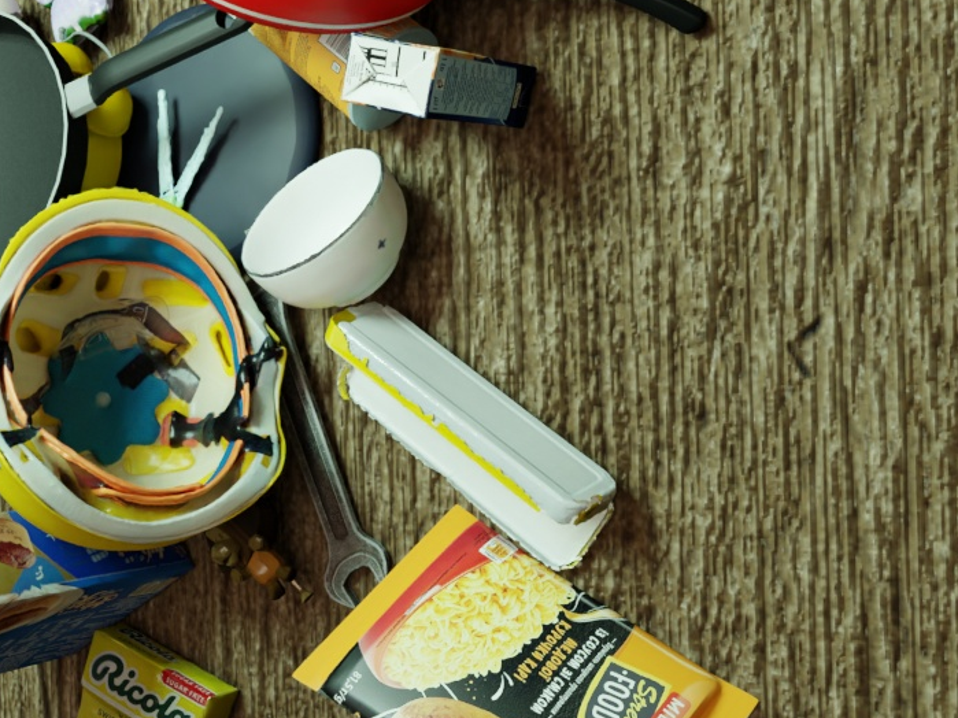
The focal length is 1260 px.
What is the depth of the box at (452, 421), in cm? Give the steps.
Endpoints: (326, 326), (598, 534)
True size ≈ 21.4 cm
Size in pixels = √((598 − 326)² + (534 − 326)²) = 342 px
Depth = focal length × true size ÷ size in pixels = 1260 × 21.4 ÷ 342 = 78.8 cm
